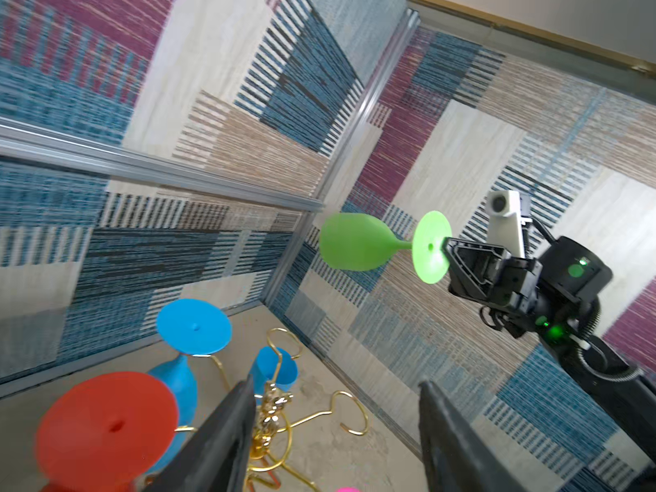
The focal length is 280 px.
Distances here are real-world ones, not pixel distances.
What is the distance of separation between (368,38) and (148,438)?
2.665 ft

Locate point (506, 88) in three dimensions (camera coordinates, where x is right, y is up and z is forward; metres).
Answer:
(0.442, 0.365, 0.659)

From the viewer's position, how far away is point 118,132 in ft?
1.28

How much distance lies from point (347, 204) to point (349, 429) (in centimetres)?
57.1

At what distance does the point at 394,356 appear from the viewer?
0.83m

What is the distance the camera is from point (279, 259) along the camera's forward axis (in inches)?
37.96

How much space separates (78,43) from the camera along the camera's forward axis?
0.31 metres

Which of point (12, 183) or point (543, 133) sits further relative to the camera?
point (543, 133)

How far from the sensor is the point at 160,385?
228mm

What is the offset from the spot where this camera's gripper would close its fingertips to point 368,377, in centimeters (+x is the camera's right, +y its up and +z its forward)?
(12.4, -33.4, 77.3)

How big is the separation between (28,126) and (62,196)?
11.7 cm

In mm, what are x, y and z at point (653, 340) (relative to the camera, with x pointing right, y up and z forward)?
(690, -187, 569)

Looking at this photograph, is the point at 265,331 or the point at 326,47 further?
the point at 265,331

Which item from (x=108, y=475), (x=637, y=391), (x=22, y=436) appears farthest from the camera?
(x=22, y=436)

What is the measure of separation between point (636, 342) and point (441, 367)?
0.41 meters

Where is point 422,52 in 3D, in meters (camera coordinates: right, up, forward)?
(0.267, 0.508, 0.751)

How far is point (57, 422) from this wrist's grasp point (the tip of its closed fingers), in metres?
0.20

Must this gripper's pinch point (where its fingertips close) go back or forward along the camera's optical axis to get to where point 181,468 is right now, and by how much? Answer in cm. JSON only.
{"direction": "back", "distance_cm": 3.5}

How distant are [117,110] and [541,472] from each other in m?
1.10

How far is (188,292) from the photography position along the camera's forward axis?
27.44 inches

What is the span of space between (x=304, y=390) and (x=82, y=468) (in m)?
0.62

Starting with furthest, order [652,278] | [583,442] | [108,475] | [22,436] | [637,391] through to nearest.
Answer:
[583,442] > [652,278] > [22,436] > [637,391] > [108,475]

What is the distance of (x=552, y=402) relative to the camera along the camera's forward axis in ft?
2.14

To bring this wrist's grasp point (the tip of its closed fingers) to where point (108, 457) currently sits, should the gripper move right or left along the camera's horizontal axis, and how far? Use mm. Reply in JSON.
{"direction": "left", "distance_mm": 137}

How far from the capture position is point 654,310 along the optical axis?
0.57 meters

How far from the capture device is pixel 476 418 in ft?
2.40
